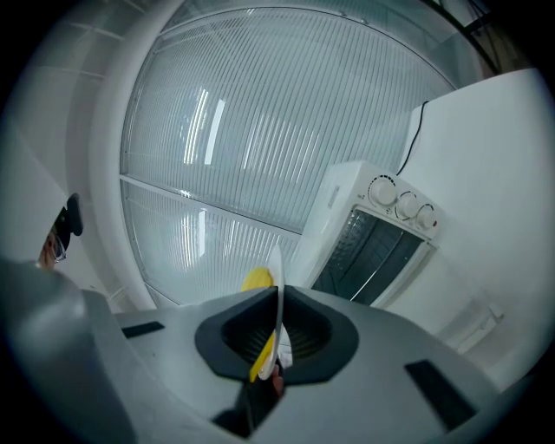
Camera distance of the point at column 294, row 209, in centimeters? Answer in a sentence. Looking through the camera, the point at column 294, row 209 is about 50.2 cm away.
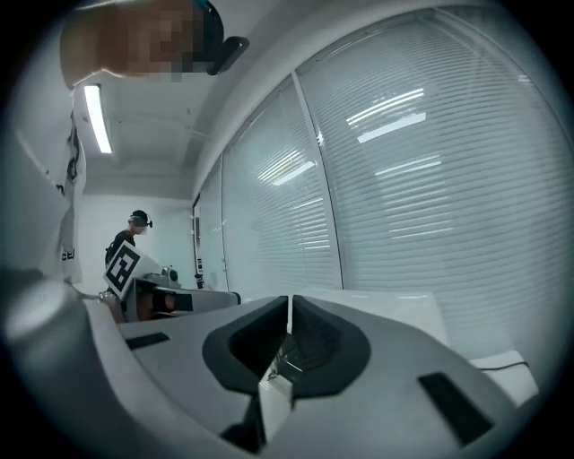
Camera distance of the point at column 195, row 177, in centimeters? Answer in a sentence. Looking through the camera, the point at column 195, row 177 is about 224.2 cm away.
